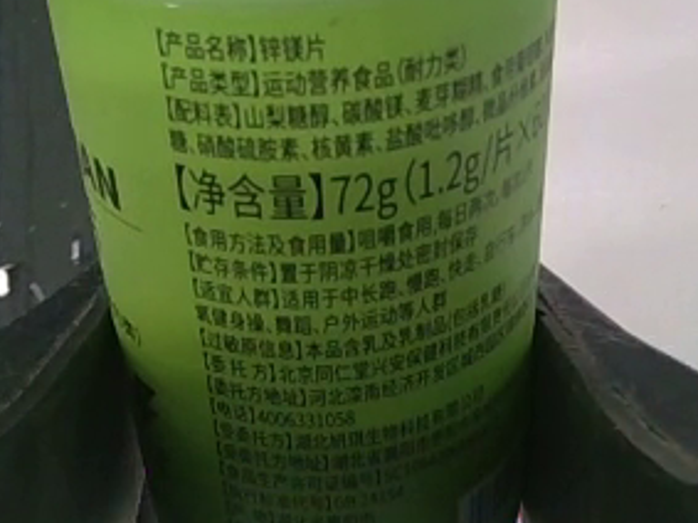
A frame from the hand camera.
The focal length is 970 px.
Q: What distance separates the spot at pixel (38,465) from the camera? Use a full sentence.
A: Relative to the camera, the spot at pixel (38,465) sits at a depth of 92 millimeters.
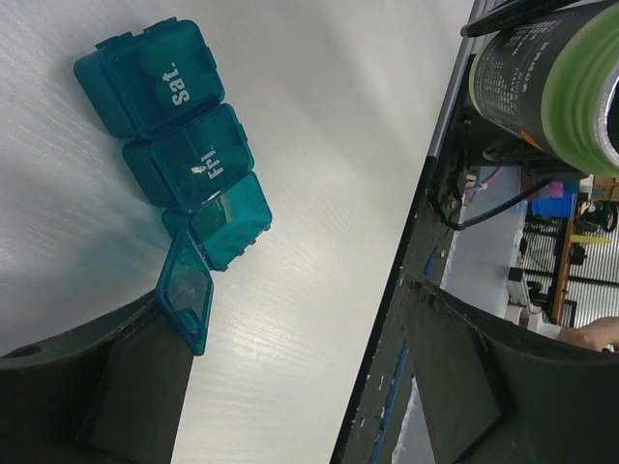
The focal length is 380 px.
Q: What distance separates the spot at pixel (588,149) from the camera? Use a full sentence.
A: Relative to the camera, the spot at pixel (588,149) sits at a depth of 103 millimeters.
